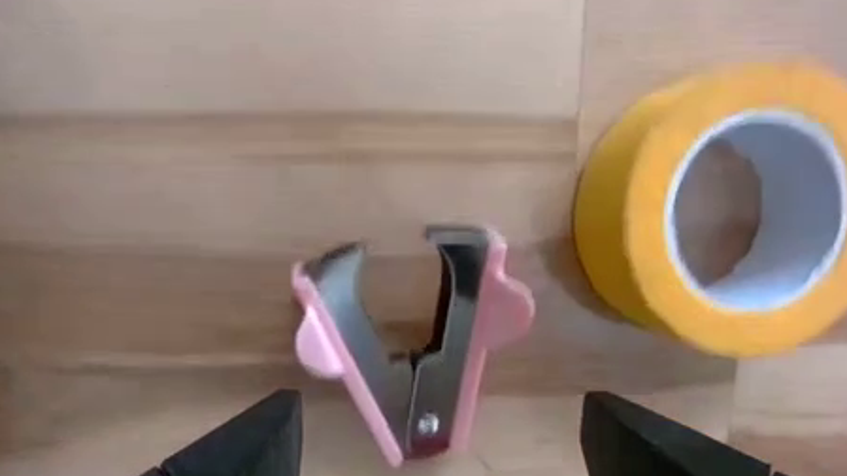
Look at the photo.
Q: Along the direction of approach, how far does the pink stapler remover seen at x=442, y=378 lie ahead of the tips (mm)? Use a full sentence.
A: The pink stapler remover seen at x=442, y=378 lies ahead of the gripper tips, along the gripper axis, by 28 mm.
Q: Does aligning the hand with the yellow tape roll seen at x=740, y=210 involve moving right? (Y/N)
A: Y
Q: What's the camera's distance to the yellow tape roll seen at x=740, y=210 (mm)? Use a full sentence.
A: The depth of the yellow tape roll seen at x=740, y=210 is 157 mm.
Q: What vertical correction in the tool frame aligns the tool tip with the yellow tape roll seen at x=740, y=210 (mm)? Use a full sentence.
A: The TCP, moving up or down in the tool frame to center on the yellow tape roll seen at x=740, y=210, needs to go 28 mm up.
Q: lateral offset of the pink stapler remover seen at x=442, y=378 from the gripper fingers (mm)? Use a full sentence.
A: The horizontal offset in the image from the tool tip to the pink stapler remover seen at x=442, y=378 is 3 mm right.
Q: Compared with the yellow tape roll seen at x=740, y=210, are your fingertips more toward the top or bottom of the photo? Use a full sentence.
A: The fingertips are nearer the bottom of the photo than the yellow tape roll seen at x=740, y=210.
